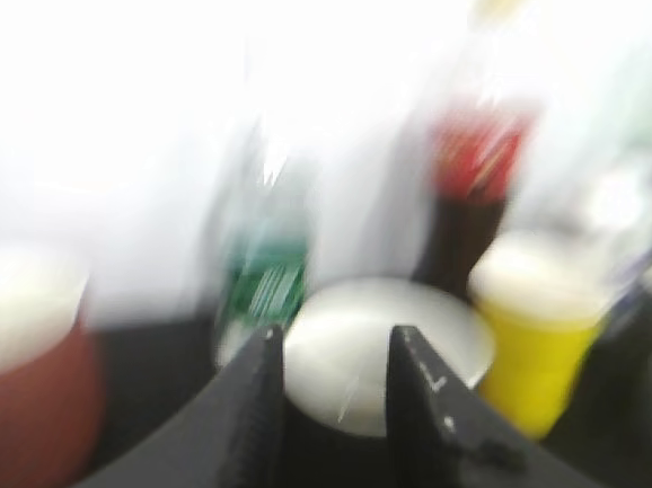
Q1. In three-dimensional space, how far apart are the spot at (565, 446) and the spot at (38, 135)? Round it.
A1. roughly 36 centimetres

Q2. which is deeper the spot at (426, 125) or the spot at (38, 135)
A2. The spot at (426, 125) is more distant.

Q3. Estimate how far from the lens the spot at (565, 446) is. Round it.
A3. 32 centimetres from the camera.

